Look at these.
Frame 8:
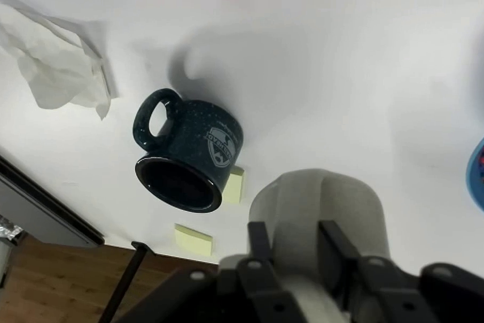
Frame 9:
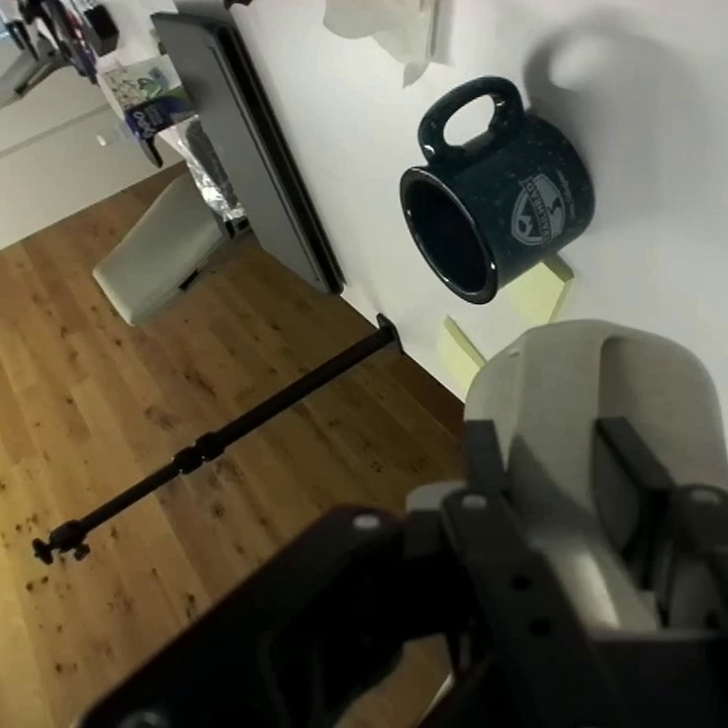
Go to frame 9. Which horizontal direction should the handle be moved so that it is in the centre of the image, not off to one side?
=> left
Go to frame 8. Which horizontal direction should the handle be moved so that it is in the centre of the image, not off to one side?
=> right
